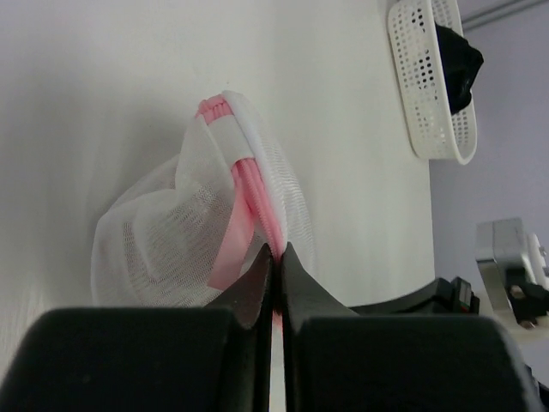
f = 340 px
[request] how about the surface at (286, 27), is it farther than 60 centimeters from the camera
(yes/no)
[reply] no
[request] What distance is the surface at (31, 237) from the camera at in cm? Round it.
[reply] The depth is 20 centimeters.
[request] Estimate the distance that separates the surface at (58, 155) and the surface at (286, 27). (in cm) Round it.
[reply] Just about 30 centimeters.
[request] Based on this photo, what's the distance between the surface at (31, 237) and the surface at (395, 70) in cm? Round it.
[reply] Best guess: 64 centimeters.
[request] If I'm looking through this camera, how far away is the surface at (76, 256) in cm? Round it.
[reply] It's roughly 21 centimeters from the lens.
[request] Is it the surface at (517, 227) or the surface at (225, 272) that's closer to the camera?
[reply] The surface at (225, 272) is in front.
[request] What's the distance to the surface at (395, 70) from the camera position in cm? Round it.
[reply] Around 64 centimeters.
